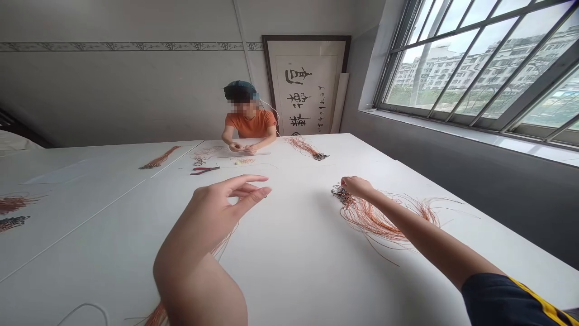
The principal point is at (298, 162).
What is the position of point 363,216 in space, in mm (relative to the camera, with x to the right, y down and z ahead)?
(198, 219, 437)

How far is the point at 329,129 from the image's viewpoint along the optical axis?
2.098 m

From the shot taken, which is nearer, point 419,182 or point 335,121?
point 419,182

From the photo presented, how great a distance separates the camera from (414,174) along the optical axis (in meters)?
0.639

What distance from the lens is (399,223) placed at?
31.5cm

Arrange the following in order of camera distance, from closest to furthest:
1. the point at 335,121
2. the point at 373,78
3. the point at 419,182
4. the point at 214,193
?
the point at 214,193 → the point at 419,182 → the point at 373,78 → the point at 335,121

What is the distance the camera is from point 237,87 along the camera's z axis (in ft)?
2.784

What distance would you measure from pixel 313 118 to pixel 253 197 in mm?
1985

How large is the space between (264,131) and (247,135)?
15.4 cm

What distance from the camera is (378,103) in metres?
1.420

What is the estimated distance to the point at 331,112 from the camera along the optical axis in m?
1.888

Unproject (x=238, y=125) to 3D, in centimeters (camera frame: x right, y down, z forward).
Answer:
(-46.2, -38.3, 110.5)

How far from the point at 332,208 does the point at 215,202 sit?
40.1 centimetres

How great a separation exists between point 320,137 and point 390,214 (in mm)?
939

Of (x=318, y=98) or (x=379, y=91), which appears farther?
(x=318, y=98)

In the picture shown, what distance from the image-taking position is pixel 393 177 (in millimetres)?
625

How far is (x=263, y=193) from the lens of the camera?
19.4cm

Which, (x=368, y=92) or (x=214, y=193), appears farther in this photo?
(x=368, y=92)

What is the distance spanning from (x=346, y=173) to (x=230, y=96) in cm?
90.8

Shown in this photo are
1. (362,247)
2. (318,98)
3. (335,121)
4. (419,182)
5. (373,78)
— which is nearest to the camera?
(362,247)

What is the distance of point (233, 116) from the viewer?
106.0 cm

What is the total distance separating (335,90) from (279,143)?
1.278 meters

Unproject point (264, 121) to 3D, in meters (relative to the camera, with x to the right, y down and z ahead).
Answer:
(-0.256, -0.415, 1.076)
